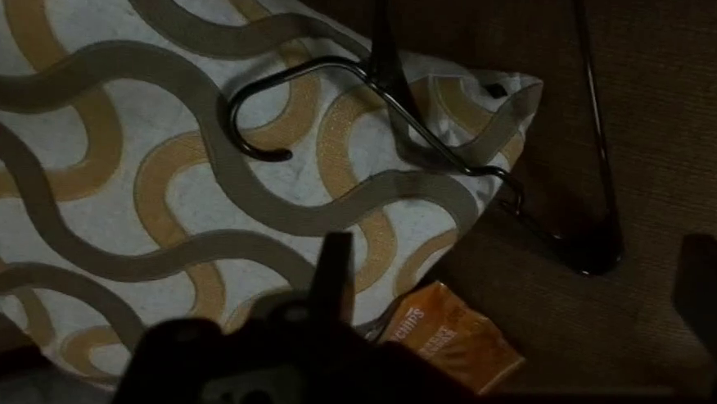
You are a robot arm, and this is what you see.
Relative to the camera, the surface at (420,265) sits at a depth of 17.5 in.
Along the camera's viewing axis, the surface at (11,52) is 13.9 in out.
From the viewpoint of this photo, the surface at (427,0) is 18.8 in away.
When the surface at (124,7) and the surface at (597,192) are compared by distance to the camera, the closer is the surface at (124,7).
